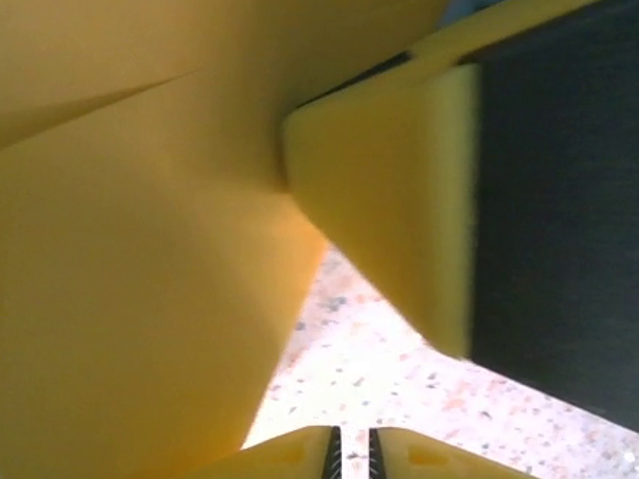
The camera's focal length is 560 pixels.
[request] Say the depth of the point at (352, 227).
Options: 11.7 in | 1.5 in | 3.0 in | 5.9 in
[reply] 3.0 in
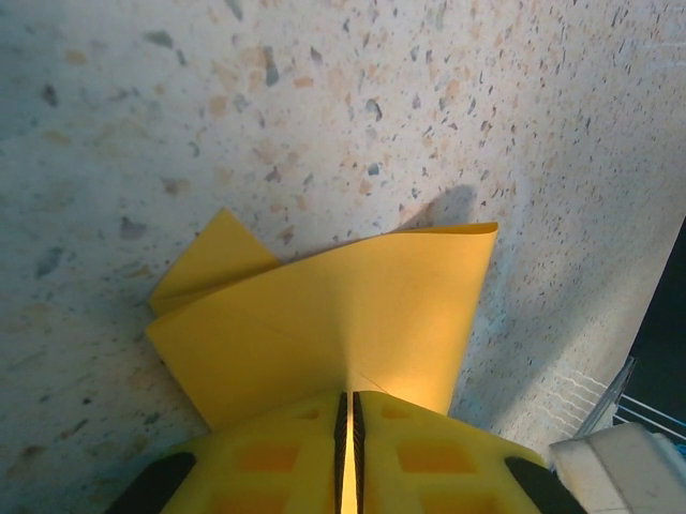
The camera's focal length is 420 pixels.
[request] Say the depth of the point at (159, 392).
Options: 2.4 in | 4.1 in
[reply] 2.4 in
